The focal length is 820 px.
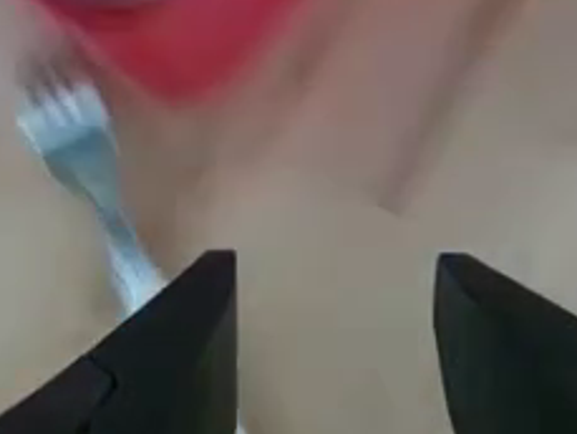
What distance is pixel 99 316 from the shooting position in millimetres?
230

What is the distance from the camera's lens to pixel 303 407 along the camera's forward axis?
8.57 inches

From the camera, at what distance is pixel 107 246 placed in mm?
235

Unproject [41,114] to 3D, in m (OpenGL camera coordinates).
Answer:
(-0.076, 0.031, -0.246)

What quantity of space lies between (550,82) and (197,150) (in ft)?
0.334

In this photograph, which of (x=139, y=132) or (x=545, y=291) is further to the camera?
(x=139, y=132)

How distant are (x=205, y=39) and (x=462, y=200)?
0.086 meters

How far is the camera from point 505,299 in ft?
0.298

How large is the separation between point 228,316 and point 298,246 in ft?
0.455

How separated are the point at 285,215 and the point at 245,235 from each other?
0.013 meters

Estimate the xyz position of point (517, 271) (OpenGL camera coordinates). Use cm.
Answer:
(6.0, -1.4, -21.8)

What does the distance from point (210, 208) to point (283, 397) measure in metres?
0.056

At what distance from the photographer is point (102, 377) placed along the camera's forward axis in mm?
71

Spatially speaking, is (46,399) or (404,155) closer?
(46,399)

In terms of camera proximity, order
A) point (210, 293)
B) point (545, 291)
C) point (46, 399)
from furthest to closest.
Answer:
point (545, 291), point (210, 293), point (46, 399)

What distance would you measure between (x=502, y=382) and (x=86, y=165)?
179 mm

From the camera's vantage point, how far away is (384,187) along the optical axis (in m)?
0.227

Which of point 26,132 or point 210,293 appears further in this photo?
point 26,132

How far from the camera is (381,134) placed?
23.1cm

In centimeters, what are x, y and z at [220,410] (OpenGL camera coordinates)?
(-0.7, -2.0, -8.9)

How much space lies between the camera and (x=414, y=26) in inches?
9.31

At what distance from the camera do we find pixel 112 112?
243 mm

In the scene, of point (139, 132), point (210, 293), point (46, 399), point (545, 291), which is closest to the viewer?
point (46, 399)
